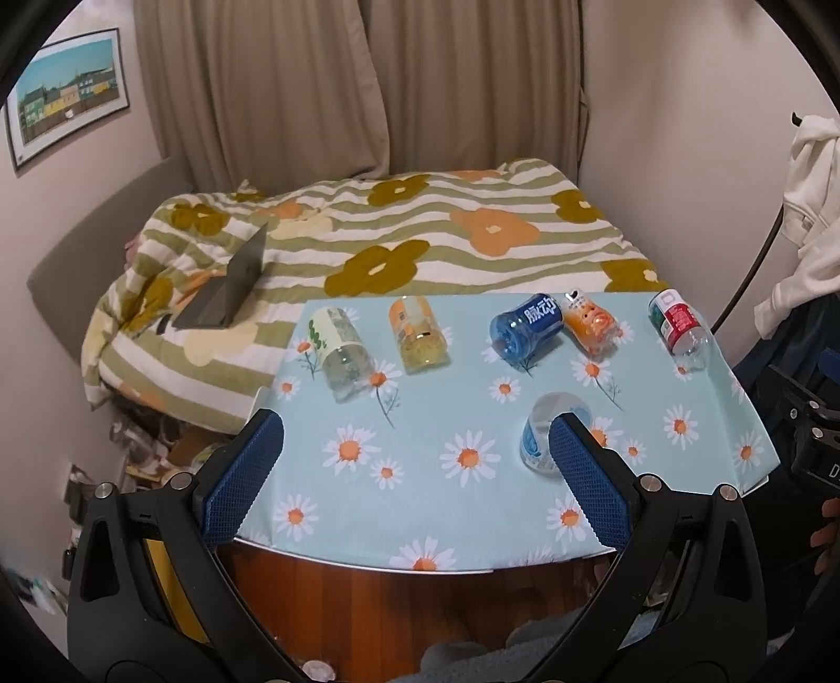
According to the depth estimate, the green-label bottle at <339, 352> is 37.2 cm from the camera.
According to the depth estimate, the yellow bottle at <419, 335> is 38.1 cm from the camera.
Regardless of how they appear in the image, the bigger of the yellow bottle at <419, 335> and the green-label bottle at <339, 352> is the green-label bottle.
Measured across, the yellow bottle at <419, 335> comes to 5.3 cm.
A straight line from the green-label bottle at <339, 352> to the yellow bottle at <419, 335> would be 9.6 cm long.
